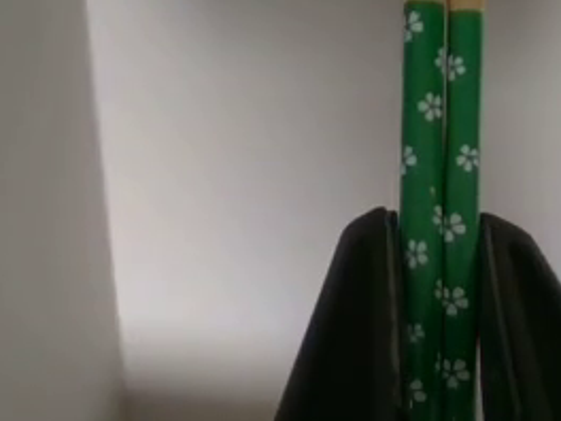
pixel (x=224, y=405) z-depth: 25.0 centimetres.
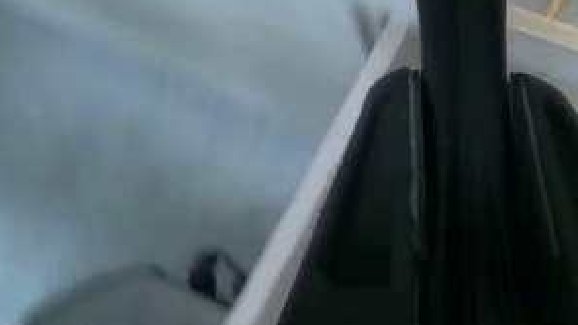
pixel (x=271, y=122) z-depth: 103.3 centimetres.
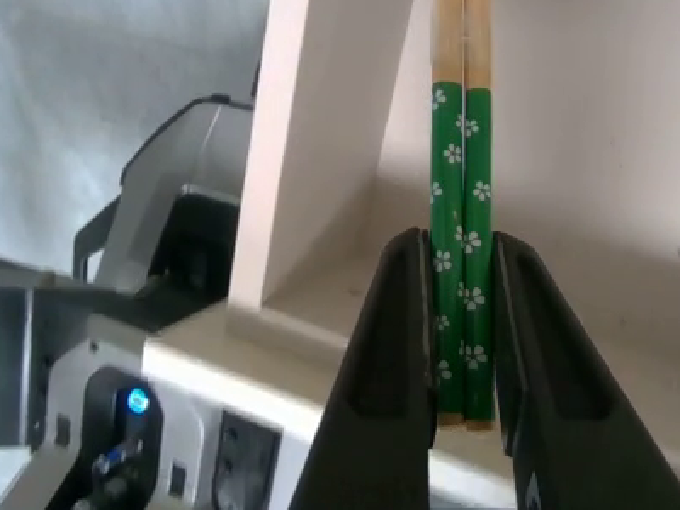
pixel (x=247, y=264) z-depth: 28.8 centimetres.
